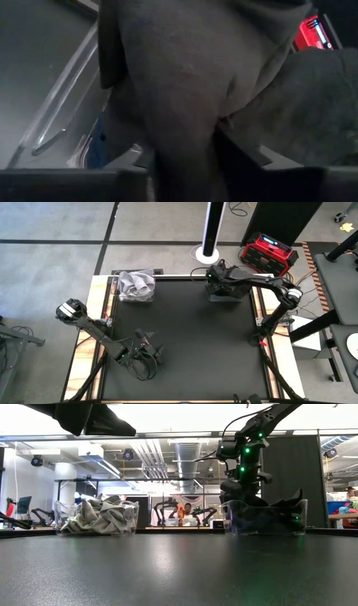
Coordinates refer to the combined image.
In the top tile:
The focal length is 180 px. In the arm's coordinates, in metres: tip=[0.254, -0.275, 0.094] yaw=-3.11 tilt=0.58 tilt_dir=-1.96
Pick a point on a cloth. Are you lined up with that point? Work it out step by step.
Cloth: pixel (184, 146)
Going straight down, the gripper lands at: (195, 130)
Gap right in the image ~ -0.014 m
Gap up in the image ~ -0.008 m
Image right, in the arm's axes = (cos(yaw), sin(yaw)) = (cos(-3.11), sin(-3.11)) = (-1.000, -0.032)
Image up, in the arm's axes = (-sin(yaw), cos(yaw)) = (0.032, -1.000)
Move = gap right * image right + gap up * image up = -0.014 * (-1.000, -0.032) + (-0.008) * (0.032, -1.000) = (0.014, 0.008) m
Target = tip + move = (0.254, -0.275) + (0.014, 0.008) = (0.268, -0.267) m
Distance to move = sqrt(0.014**2 + 0.008**2) = 0.016 m
Lined up (within 0.02 m)? 0.016 < 0.02, so yes
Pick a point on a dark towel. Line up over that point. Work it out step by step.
Dark towel: pixel (179, 84)
Going straight down, the gripper lands at: (195, 130)
Gap right in the image ~ -0.017 m
Gap up in the image ~ 0.020 m
Image right, in the arm's axes = (cos(yaw), sin(yaw)) = (cos(-3.11), sin(-3.11)) = (-1.000, -0.032)
Image up, in the arm's axes = (-sin(yaw), cos(yaw)) = (0.032, -1.000)
Move = gap right * image right + gap up * image up = -0.017 * (-1.000, -0.032) + 0.020 * (0.032, -1.000) = (0.018, -0.019) m
Target = tip + move = (0.254, -0.275) + (0.018, -0.019) = (0.272, -0.294) m
Distance to move = sqrt(0.018**2 + (-0.019)**2) = 0.026 m
Lined up to begin with (within 0.02 m)? 0.026 >= 0.02, so no
